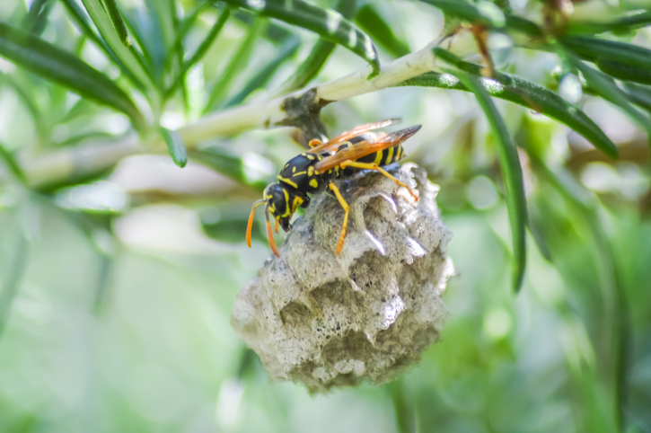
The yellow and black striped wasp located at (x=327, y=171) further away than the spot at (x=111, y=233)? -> No.
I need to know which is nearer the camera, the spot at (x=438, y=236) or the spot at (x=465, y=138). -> The closer one is the spot at (x=438, y=236).
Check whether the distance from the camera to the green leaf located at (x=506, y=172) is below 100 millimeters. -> Yes.
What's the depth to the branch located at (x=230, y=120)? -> Depth: 73 millimeters.
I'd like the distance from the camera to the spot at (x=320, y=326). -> The depth is 55 millimeters.
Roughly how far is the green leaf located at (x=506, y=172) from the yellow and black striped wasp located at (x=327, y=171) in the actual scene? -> 18 millimeters
